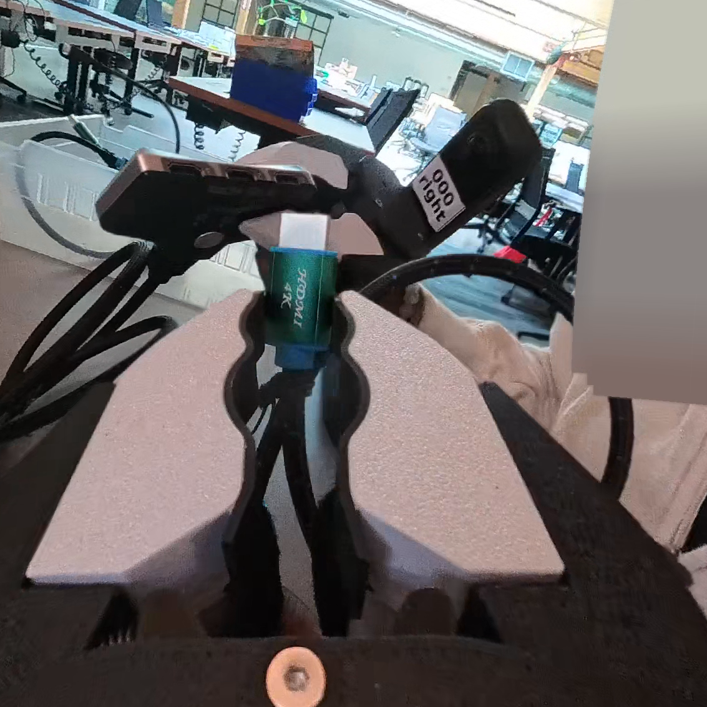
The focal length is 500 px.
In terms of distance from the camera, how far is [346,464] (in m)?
0.079

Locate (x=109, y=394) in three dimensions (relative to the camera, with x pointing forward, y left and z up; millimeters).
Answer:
(88, 45, -7)

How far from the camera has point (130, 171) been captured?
7.01 inches

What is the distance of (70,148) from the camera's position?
49.1 cm

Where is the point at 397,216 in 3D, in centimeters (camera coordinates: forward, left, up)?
(31.2, -2.5, 8.6)

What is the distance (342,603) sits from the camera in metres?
0.148

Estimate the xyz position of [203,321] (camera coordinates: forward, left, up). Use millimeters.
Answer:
(109, 34, 7)

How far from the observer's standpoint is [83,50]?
347.8cm

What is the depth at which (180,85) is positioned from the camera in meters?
1.632

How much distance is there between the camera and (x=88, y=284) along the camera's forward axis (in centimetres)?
27.5

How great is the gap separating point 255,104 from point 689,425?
180.3 centimetres

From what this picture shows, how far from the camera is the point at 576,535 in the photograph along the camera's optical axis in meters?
0.072

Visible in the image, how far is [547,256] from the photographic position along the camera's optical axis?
12.410ft
